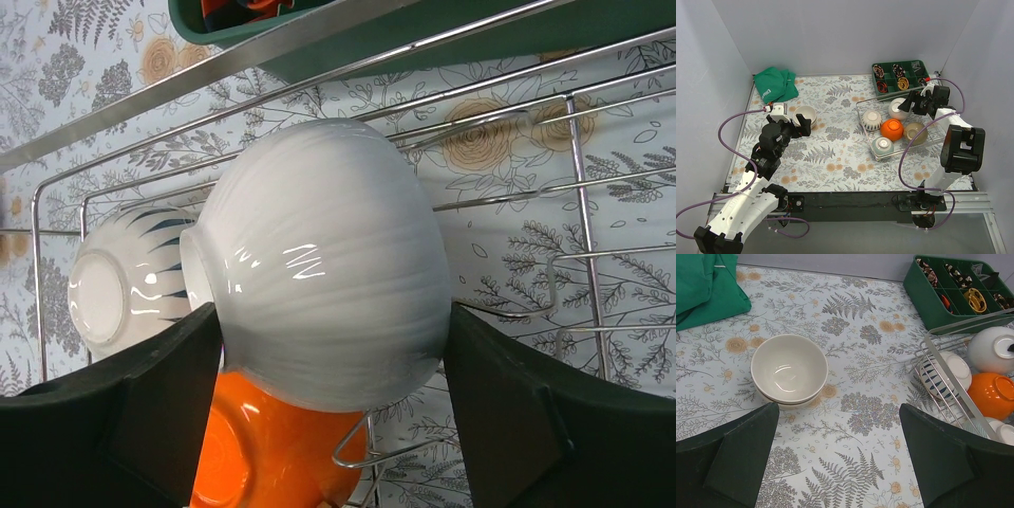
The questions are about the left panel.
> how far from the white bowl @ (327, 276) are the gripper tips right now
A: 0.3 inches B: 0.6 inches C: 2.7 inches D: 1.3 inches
D
